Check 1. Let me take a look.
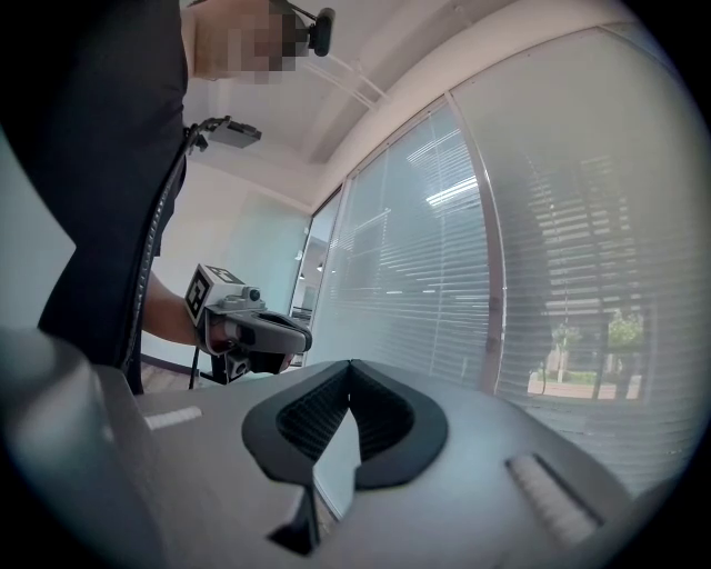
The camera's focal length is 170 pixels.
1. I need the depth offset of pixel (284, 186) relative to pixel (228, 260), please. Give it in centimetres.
48 cm
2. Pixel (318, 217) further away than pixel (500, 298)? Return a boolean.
true
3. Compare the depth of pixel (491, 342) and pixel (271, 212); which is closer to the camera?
pixel (491, 342)
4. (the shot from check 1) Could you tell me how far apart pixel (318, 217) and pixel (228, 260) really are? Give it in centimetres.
128 cm
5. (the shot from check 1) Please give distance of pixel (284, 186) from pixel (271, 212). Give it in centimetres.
49 cm
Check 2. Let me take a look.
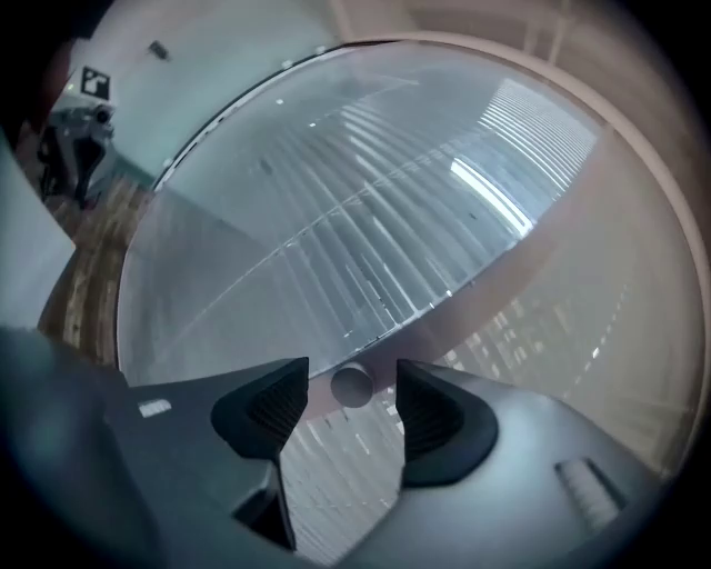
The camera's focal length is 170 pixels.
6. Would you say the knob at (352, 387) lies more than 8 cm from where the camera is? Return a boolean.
true
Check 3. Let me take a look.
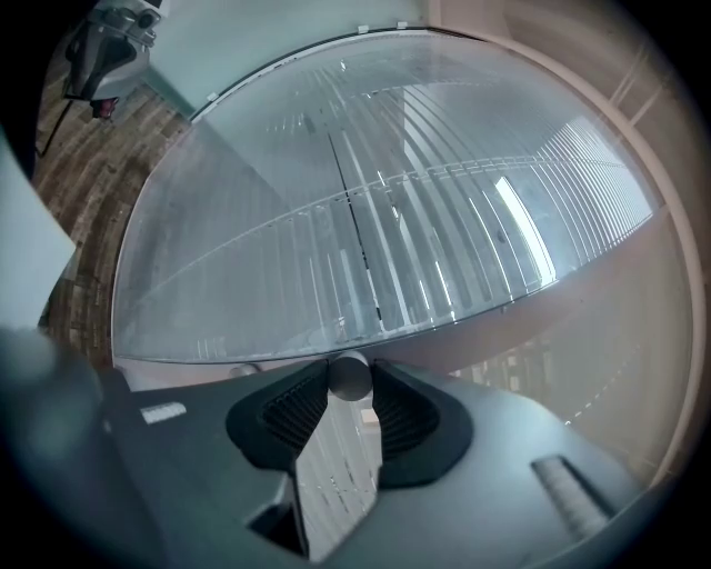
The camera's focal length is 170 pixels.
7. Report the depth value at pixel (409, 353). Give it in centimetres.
11 cm
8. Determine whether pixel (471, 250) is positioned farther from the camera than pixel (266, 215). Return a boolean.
false
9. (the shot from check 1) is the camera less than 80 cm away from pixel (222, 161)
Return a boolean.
false
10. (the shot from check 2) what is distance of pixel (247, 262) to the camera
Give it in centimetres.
22 cm
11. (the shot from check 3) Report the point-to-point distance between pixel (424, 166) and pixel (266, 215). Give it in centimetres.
20 cm
